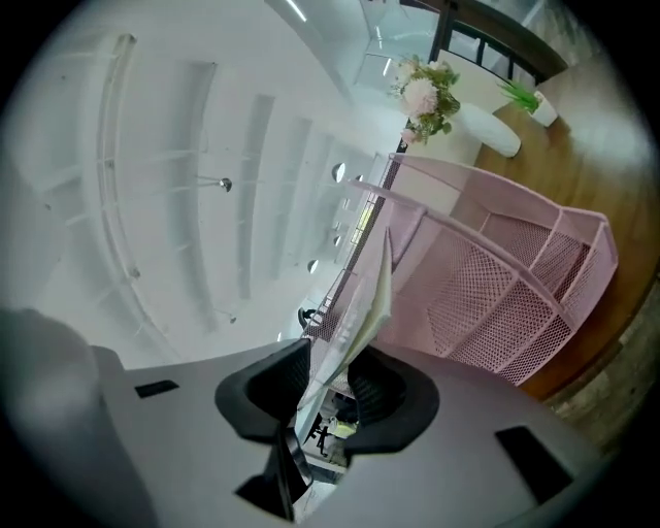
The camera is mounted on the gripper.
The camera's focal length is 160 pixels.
Prompt: Check whether the distance from the camera to the point at x=257, y=165 exceeds 5 meters.
Response: No

Prompt: what is distance of the point at x=283, y=118 to the camera
Response: Approx. 2.63 meters

Prompt: distance camera the point at x=197, y=269
Response: Approx. 2.53 meters

Prompt: Guess how far the point at x=266, y=139 is from the lens.
Response: Approx. 2.62 meters

Prompt: What's the z-distance of the point at x=197, y=246 from the camera?
Response: Approx. 2.37 meters

Prompt: I'm wondering how far the point at x=197, y=246 is from the point at x=262, y=130.
Response: Approx. 2.57 meters

Prompt: Where along the depth axis is the point at x=262, y=130, counting from the camera?
Response: Approx. 2.41 meters

Prompt: Find the distance between the point at x=257, y=165 and the point at x=201, y=240.
Response: Approx. 1.87 meters

